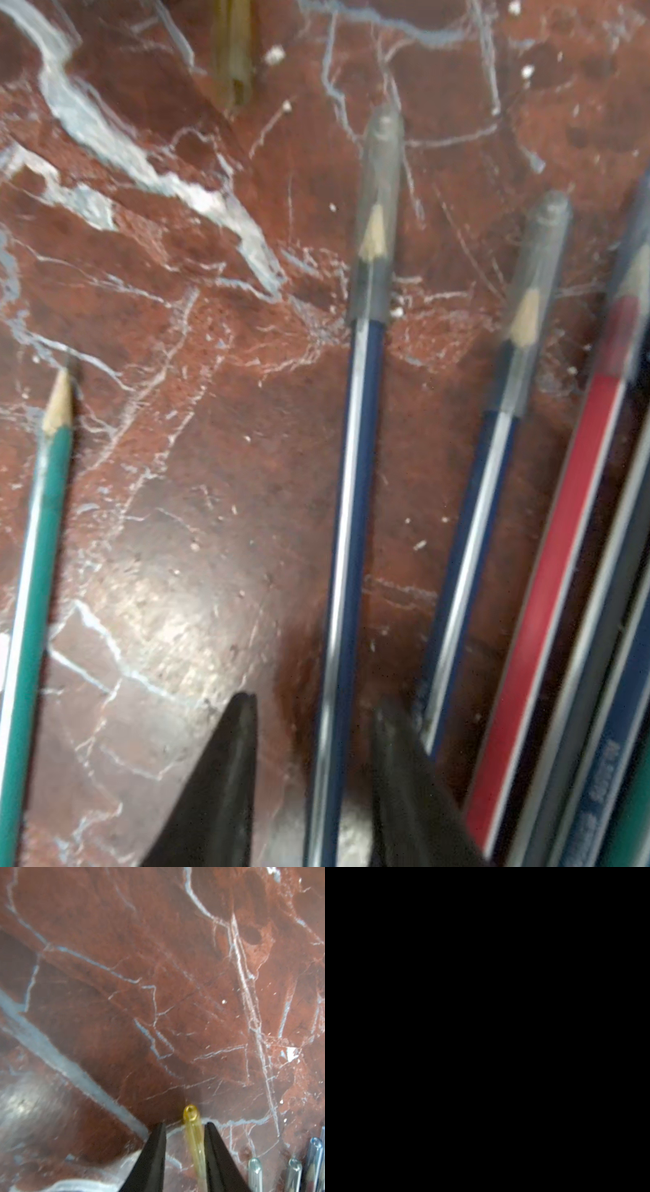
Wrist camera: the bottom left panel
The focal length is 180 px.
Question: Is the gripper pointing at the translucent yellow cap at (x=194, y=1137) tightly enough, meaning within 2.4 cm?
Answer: yes

